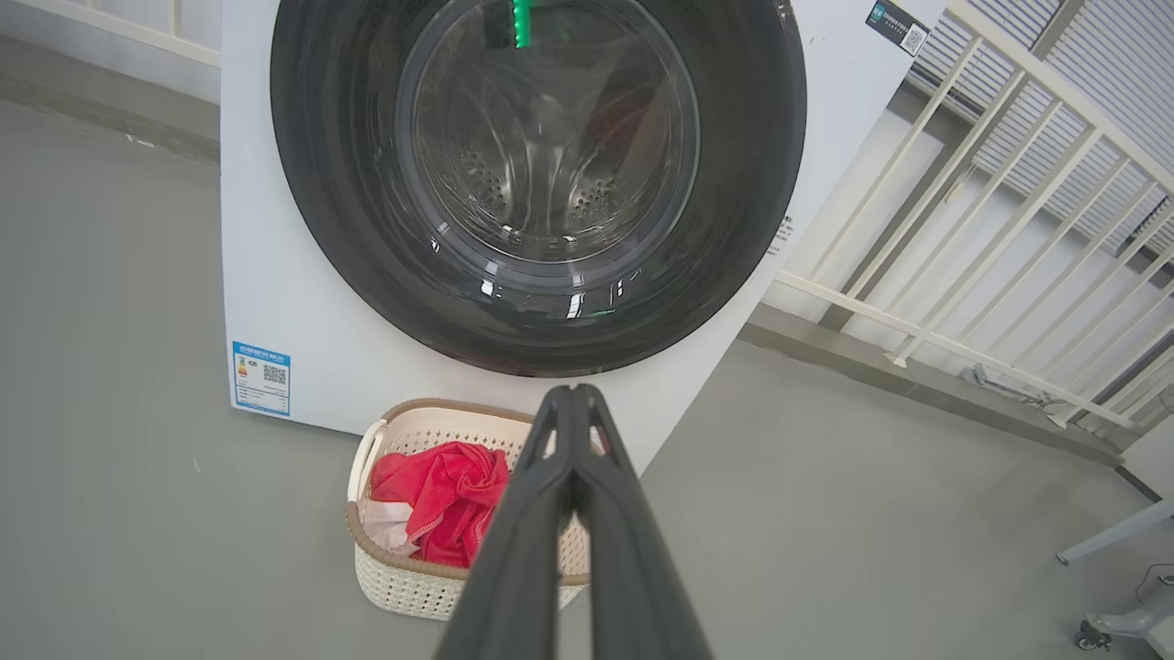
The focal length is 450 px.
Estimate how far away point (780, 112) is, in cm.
40.4
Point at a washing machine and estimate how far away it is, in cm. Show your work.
Location: (532, 172)
Edge pixels: (222, 235), (800, 235)
Span in the image = 800 - 222 = 578 px
Actual span ≈ 63.9 cm
Distance = focal length · actual span / span in the image = 450 · 63.9 / 578 = 49.7 cm
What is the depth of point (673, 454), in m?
0.924
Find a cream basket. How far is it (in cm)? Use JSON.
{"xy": [414, 588], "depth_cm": 43.8}
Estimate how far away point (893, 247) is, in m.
1.723
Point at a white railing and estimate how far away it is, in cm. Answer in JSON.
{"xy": [1057, 365], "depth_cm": 197.1}
